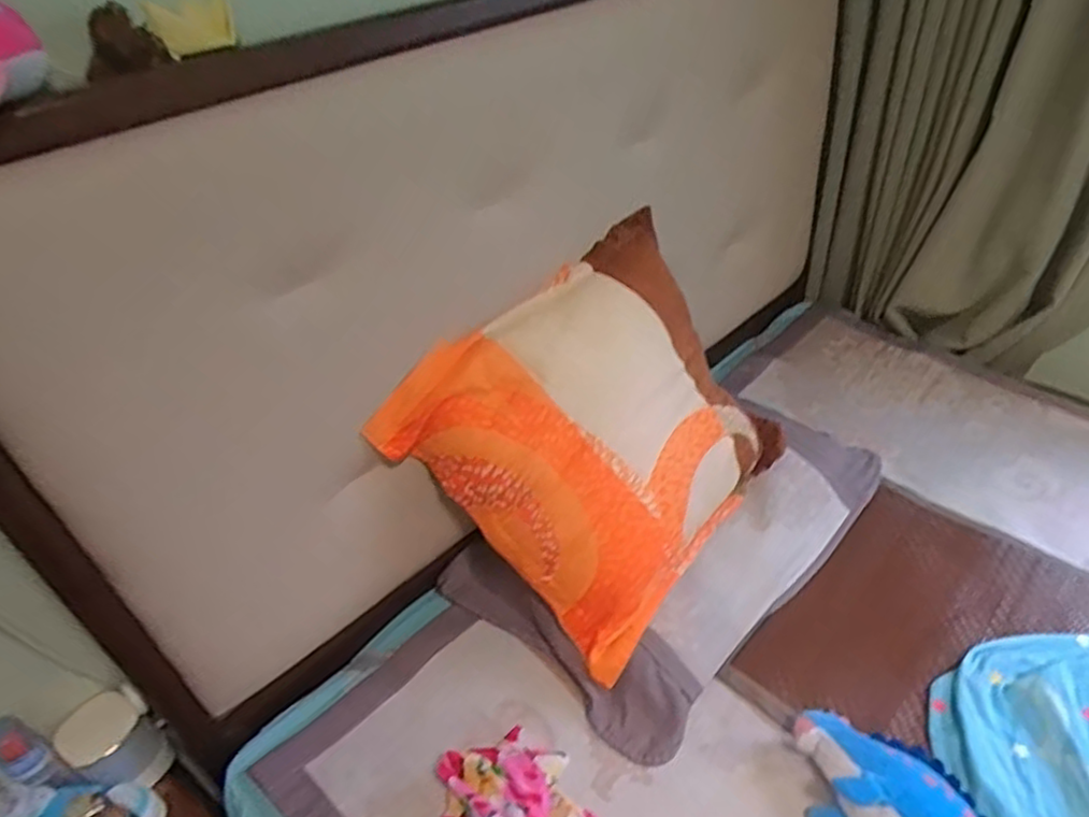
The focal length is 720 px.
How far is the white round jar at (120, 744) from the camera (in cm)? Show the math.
Edge pixels: (83, 702), (152, 787)
Actual size ≈ 13.8 cm
Size in pixels = √((152 - 83)² + (787 - 702)²) = 109 px
Distance from the camera = focal length × actual size / size in pixels = 720 × 13.8 / 109 = 91.2 cm
